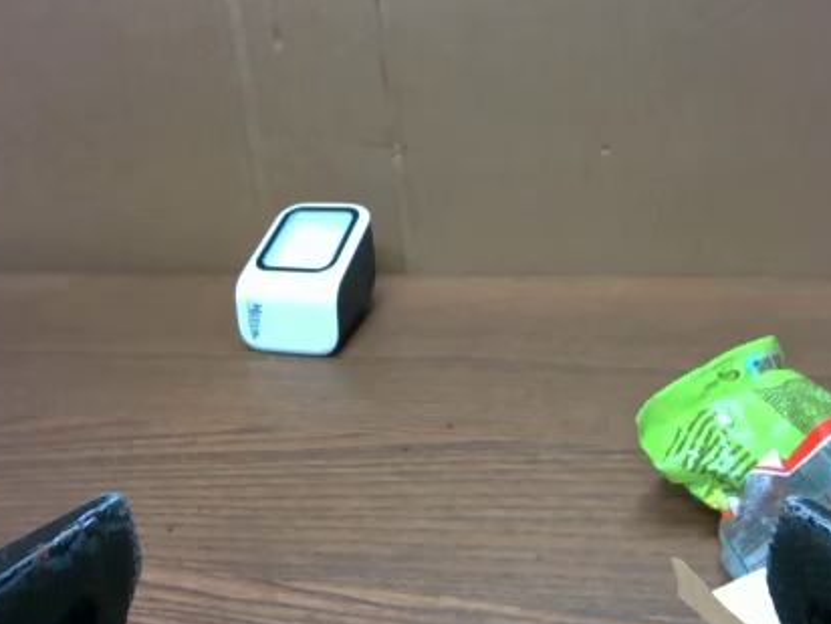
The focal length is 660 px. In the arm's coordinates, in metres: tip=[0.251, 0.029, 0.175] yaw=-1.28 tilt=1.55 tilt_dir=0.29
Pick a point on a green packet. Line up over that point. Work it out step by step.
Green packet: at (741, 412)
Spot straight below the gripper: below the picture
Offset right in the picture ≈ 0.142 m
Offset up in the picture ≈ 0.212 m
Picture right, in the arm's axes = (cos(yaw), sin(yaw)) = (cos(-1.28), sin(-1.28)) = (0.287, -0.958)
Picture up, in the arm's axes = (-sin(yaw), cos(yaw)) = (0.958, 0.287)
Move = offset right · picture right + offset up · picture up = 0.142 · (0.287, -0.958) + 0.212 · (0.958, 0.287) = (0.244, -0.075) m
Goal = tip + move = (0.251, 0.029) + (0.244, -0.075) = (0.495, -0.046) m
Length of the move = √(0.244² + (-0.075)²) = 0.255 m
Lined up before moving (within 0.02 m)? 0.255 ≥ 0.02, so no
